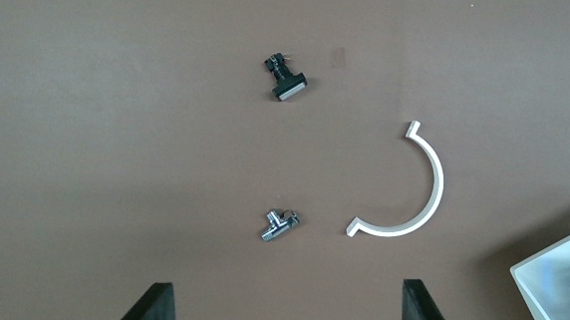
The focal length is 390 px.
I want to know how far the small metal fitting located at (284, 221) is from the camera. 56.5 cm
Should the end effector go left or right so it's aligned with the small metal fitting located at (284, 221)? Left
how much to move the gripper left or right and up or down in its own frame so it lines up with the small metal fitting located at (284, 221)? Left by 3.5 cm, then down by 8.6 cm
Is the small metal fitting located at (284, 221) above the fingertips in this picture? Yes
